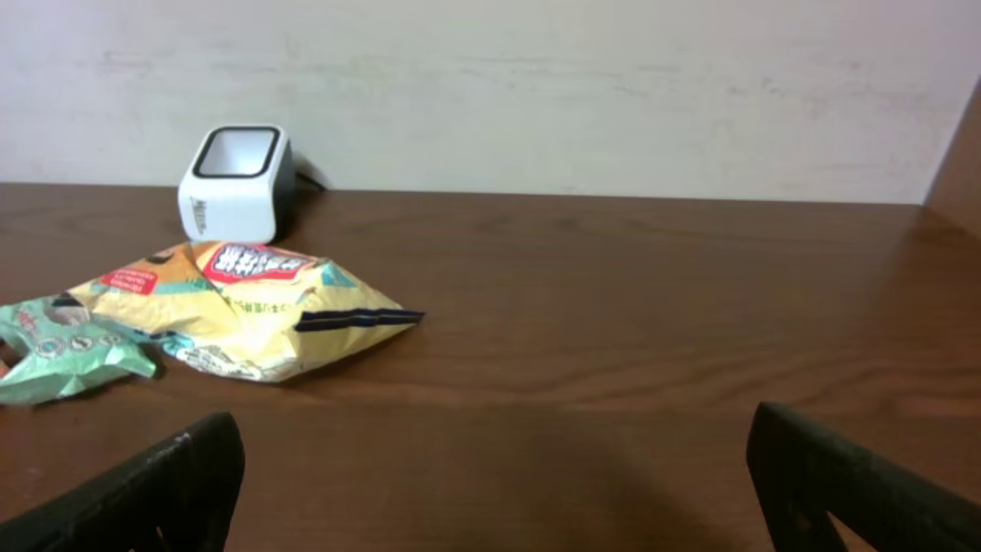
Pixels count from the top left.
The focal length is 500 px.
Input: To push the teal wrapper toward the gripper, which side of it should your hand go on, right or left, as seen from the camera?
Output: left
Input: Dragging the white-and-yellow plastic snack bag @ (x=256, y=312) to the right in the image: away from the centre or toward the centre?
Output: toward the centre
